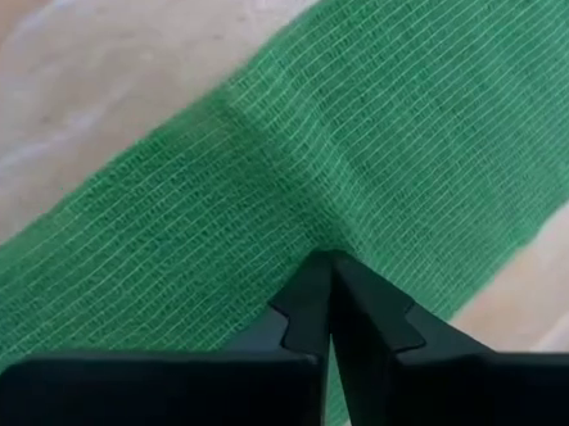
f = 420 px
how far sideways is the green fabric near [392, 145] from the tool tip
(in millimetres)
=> Right by 17 millimeters.
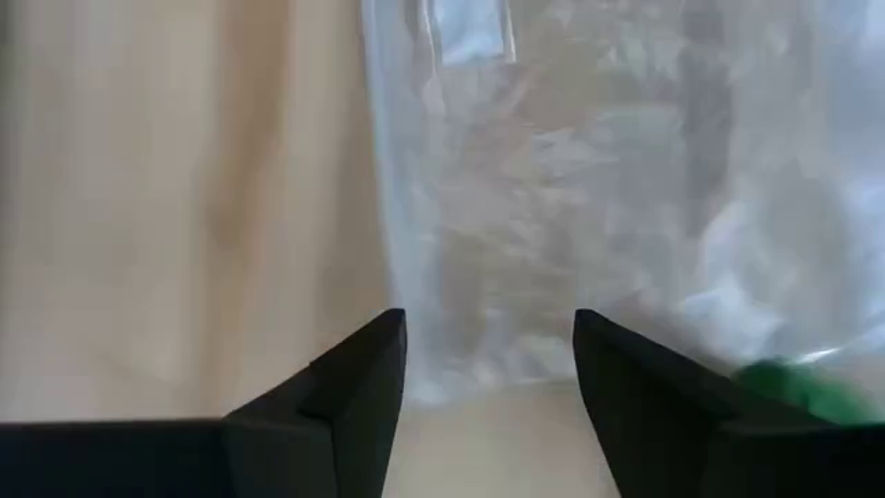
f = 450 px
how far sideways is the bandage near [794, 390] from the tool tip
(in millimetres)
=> Right by 85 millimeters.
